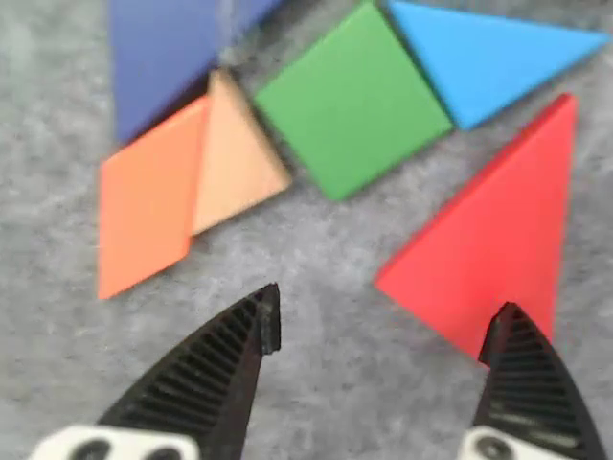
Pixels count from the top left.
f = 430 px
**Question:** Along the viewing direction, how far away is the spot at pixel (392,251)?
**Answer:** 14.0 cm

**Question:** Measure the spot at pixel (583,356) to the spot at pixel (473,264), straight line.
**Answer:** 6.4 cm

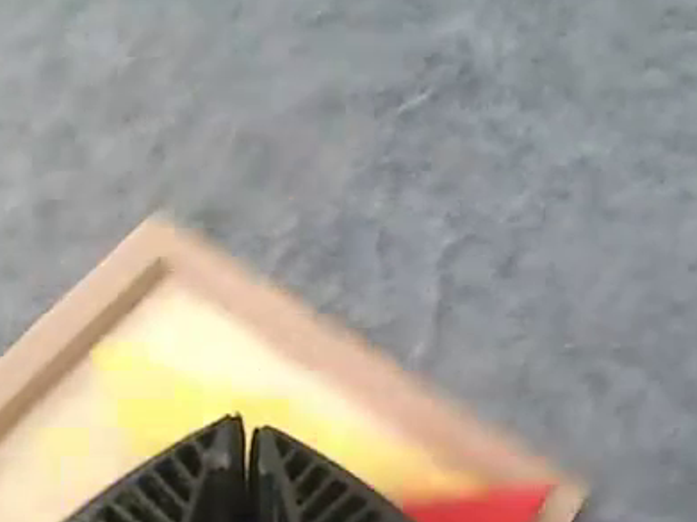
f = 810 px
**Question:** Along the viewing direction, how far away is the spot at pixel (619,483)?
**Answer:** 18.9 cm

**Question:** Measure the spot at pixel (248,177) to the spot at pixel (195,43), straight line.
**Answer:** 5.3 cm

